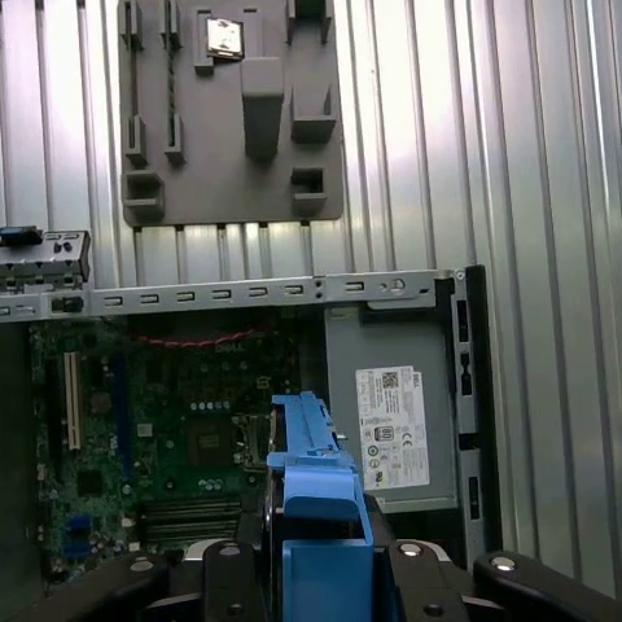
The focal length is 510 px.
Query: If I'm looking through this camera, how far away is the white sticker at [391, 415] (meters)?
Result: 0.330 m
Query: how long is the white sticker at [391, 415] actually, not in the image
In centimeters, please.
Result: 7.8 cm
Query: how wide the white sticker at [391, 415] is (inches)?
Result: 1.6 in
